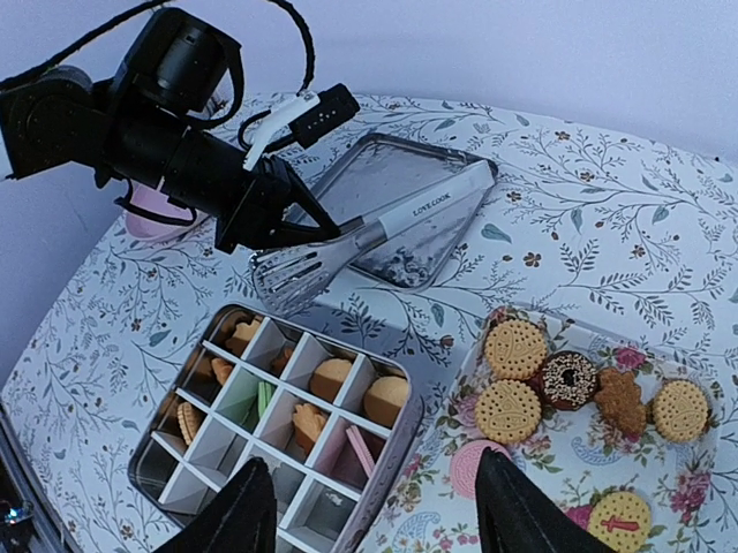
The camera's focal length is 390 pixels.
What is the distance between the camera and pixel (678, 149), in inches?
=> approx. 14.2 inches
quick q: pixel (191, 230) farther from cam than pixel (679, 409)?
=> yes
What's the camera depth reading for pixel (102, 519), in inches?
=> approx. 10.9 inches
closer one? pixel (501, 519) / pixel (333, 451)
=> pixel (501, 519)
